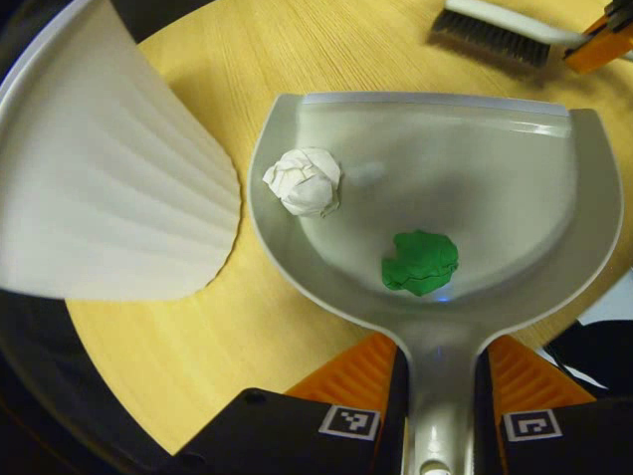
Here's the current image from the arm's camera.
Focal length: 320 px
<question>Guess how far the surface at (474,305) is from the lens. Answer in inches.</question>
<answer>5.2 inches</answer>
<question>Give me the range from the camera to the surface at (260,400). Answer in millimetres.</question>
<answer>84 millimetres</answer>
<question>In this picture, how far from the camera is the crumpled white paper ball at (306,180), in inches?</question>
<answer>6.1 inches</answer>
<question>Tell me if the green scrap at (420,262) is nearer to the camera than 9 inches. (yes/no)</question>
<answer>yes</answer>
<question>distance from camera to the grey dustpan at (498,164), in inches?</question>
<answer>5.5 inches</answer>
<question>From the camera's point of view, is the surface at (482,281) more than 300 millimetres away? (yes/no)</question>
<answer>no</answer>
